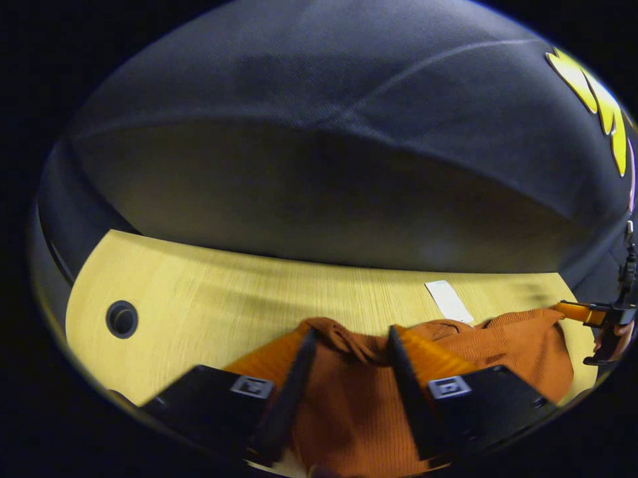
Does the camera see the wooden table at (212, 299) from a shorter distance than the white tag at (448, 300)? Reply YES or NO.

YES

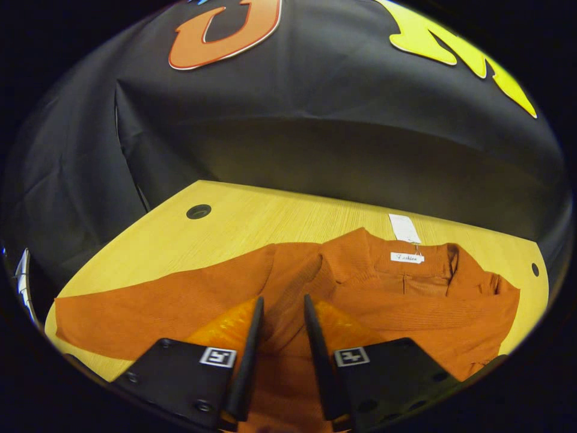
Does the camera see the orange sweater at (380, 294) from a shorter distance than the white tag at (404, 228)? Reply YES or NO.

YES

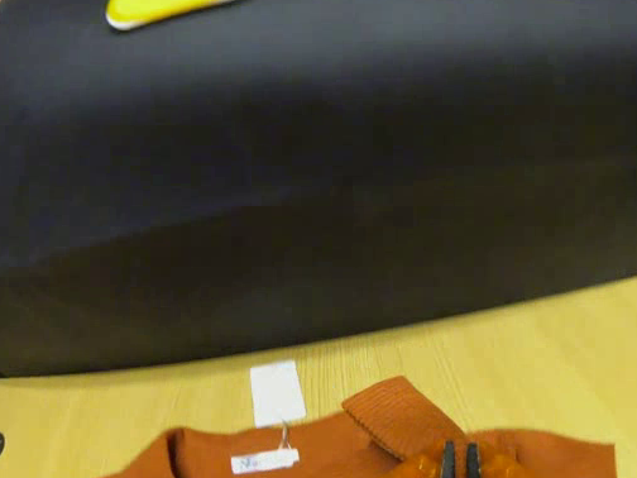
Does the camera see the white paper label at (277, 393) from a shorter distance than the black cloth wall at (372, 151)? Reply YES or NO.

NO

